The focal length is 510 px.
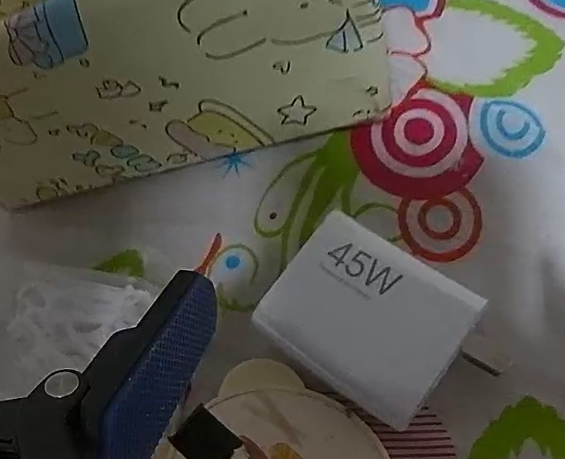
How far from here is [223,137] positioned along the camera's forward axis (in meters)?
0.187

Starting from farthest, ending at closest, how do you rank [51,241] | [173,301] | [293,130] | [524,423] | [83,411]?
[51,241], [293,130], [524,423], [173,301], [83,411]

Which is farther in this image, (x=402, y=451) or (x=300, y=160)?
(x=300, y=160)

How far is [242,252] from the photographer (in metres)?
0.192

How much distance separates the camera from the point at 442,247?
17.0 centimetres

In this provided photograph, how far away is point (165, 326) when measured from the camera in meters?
0.100

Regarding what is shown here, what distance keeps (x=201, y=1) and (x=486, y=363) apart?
13.8cm

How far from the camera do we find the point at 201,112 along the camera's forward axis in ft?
0.563

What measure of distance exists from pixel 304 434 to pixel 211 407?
3.1cm

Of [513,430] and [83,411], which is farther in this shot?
[513,430]

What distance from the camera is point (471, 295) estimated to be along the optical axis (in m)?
0.138

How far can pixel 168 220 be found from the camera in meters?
0.206

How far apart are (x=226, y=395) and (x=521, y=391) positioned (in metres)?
0.094

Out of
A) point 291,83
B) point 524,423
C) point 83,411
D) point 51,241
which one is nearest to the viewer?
point 83,411

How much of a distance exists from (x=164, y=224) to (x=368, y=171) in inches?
3.35

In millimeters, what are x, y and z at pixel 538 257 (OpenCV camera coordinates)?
(86, 12, 158)

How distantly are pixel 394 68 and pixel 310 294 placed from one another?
0.359ft

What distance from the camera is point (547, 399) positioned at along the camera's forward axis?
0.141 m

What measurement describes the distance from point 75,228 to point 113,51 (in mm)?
103

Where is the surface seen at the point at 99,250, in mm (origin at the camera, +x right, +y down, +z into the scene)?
(-79, 11, 209)

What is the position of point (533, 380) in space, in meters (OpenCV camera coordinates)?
(0.077, 0.052, 0.145)

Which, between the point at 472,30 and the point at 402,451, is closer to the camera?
the point at 402,451

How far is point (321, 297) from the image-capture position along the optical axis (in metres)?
0.149
